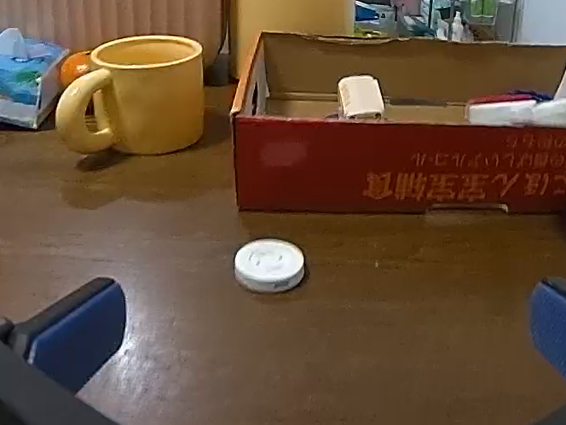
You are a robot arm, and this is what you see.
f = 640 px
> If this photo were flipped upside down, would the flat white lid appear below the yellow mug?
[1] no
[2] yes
1
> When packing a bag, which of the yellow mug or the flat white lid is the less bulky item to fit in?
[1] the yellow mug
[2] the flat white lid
2
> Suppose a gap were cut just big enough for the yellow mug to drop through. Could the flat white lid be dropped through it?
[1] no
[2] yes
2
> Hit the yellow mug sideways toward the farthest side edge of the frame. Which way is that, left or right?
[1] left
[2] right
2
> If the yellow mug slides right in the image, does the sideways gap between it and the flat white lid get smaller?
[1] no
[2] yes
2
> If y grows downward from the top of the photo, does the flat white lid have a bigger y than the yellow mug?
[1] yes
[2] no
1
